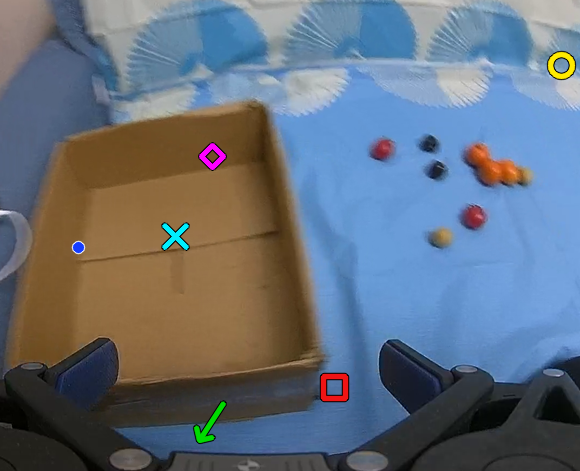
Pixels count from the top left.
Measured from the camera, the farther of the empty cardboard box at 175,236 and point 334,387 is the empty cardboard box at 175,236.
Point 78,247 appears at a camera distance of 46.7 cm.
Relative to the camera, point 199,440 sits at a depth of 36.9 cm.
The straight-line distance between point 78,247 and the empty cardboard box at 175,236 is 13.1 cm.
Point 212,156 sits 53.6 cm from the camera.
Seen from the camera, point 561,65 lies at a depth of 72.9 cm.
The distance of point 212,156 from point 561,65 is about 83.3 cm.
